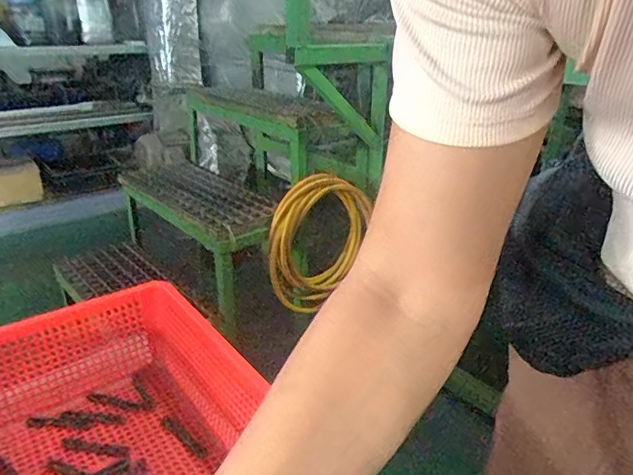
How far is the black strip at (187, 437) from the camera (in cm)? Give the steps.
Endpoints: (163, 417), (206, 457)
Physical size ≈ 5.8 cm
Apparent size = √((206 - 163)² + (457 - 417)²) = 59 px
Focal length ≈ 480 px
Distance from the camera = focal length · physical size / apparent size = 480 · 5.8 / 59 = 47.2 cm
